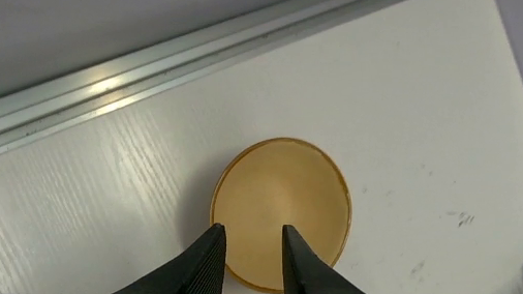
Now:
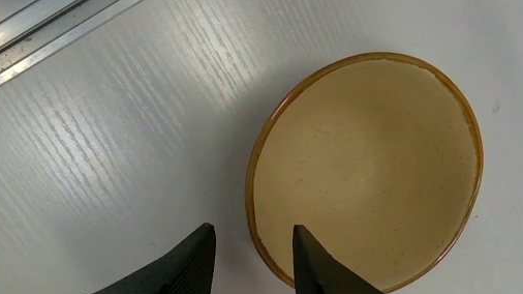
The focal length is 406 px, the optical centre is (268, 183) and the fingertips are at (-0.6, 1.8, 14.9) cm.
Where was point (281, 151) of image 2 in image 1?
[227, 203]
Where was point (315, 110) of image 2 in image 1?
[248, 175]
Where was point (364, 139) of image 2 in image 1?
[279, 198]
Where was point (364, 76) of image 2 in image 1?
[277, 153]
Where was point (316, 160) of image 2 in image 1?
[250, 211]
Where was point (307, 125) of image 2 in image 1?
[243, 186]
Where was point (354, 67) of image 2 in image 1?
[270, 146]
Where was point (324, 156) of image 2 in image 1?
[254, 209]
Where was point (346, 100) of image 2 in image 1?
[266, 171]
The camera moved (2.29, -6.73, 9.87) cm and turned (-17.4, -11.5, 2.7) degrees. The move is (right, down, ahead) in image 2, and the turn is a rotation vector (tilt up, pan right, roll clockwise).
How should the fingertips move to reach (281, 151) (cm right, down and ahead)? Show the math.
Match in image 1: (227, 203)
Lens distortion: small
With the camera's turn undone = (227, 203) rotated by (17.4, 11.5, -2.7) degrees = (307, 77)
Shift in y = 77 - 151 = -74 px
Pixels from centre = 77 - 183 = -106 px
Depth = (focal length * move down - pixels from centre * move ahead) / shift = (406 * (-6.73) - (-106) * 9.87) / (-74) = (-2732.38 - (-1046.22)) / (-74) = -1686.16 / (-74) = 22.8 cm
Right of the camera = (x - centre x) * depth / focal length = (281 - 268) * 22.8 / 406 = 0.7 cm
Down from the camera = (y - centre y) * depth / focal length = (151 - 183) * 22.8 / 406 = -1.8 cm
From the fingertips = (right, down, depth) - fingertips = (0.7, -1.8, 22.8) - (-0.6, 1.8, 14.9) = (1.3, -3.6, 7.9) cm
Is that point where the fingertips would close? no
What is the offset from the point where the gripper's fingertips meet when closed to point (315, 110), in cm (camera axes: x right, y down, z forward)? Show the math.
Match in image 1: (248, 175)
Lens distortion: small
With the camera's turn undone = (248, 175) rotated by (17.4, 11.5, -2.7) degrees = (328, 45)
Shift in y = 45 - 110 = -65 px
Pixels from centre = 45 - 183 = -138 px
Depth = (focal length * move down - pixels from centre * move ahead) / shift = (406 * (-6.73) - (-138) * 9.87) / (-65) = (-2732.38 - (-1362.06)) / (-65) = -1370.32 / (-65) = 21.1 cm
Right of the camera = (x - centre x) * depth / focal length = (315 - 268) * 21.1 / 406 = 2.4 cm
Down from the camera = (y - centre y) * depth / focal length = (110 - 183) * 21.1 / 406 = -3.8 cm
From the fingertips = (right, down, depth) - fingertips = (2.4, -3.8, 21.1) - (-0.6, 1.8, 14.9) = (3.0, -5.6, 6.2) cm
Is that point where the fingertips would close? no
